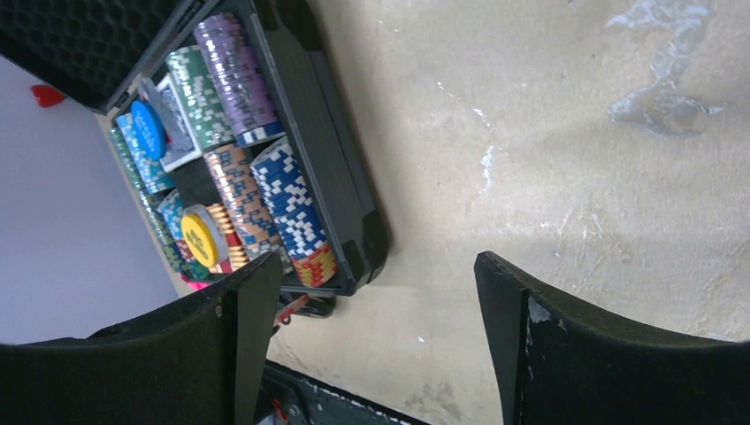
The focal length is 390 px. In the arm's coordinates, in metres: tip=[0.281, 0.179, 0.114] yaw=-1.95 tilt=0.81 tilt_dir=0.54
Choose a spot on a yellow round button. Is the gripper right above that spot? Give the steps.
Yellow round button: at (199, 239)
Where the gripper would land: (494, 186)
Gap right in the image ≈ -0.225 m
Gap up in the image ≈ -0.079 m
Image right, in the arm's axes = (cos(yaw), sin(yaw)) = (cos(-1.95), sin(-1.95)) = (-0.370, -0.929)
Image up, in the arm's axes = (-sin(yaw), cos(yaw)) = (0.929, -0.370)
Move = gap right × image right + gap up × image up = -0.225 × (-0.370, -0.929) + (-0.079) × (0.929, -0.370) = (0.010, 0.238) m
Target = tip + move = (0.281, 0.179) + (0.010, 0.238) = (0.291, 0.417) m
Length of the move = √(0.010² + 0.238²) = 0.238 m
Lined up (within 0.02 m)? 0.238 ≥ 0.02, so no
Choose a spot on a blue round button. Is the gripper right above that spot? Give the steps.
Blue round button: at (147, 123)
Where the gripper would land: (494, 186)
Gap right in the image ≈ -0.268 m
Gap up in the image ≈ 0.015 m
Image right, in the arm's axes = (cos(yaw), sin(yaw)) = (cos(-1.95), sin(-1.95)) = (-0.370, -0.929)
Image up, in the arm's axes = (-sin(yaw), cos(yaw)) = (0.929, -0.370)
Move = gap right × image right + gap up × image up = -0.268 × (-0.370, -0.929) + 0.015 × (0.929, -0.370) = (0.113, 0.243) m
Target = tip + move = (0.281, 0.179) + (0.113, 0.243) = (0.394, 0.422) m
Length of the move = √(0.113² + 0.243²) = 0.268 m
Lined up (within 0.02 m)? 0.268 ≥ 0.02, so no
